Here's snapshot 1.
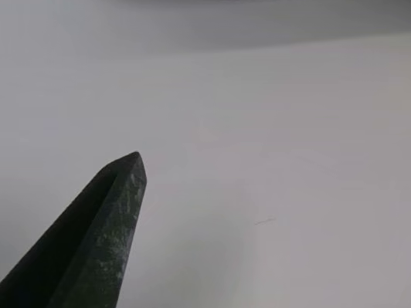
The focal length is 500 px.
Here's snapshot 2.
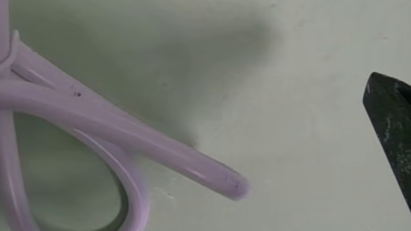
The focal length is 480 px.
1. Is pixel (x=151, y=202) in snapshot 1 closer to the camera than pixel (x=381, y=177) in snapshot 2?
no
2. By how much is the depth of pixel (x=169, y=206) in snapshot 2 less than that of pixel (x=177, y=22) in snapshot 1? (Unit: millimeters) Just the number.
218
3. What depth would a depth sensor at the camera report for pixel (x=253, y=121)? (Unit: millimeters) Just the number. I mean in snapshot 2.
159
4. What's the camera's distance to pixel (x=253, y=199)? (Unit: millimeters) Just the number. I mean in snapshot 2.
166
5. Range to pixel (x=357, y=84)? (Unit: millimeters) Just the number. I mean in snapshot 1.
330
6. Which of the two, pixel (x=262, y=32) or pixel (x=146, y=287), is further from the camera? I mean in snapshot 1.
pixel (x=262, y=32)
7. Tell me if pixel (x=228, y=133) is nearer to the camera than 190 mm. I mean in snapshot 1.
no
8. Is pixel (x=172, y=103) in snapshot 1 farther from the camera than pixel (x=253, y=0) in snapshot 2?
yes
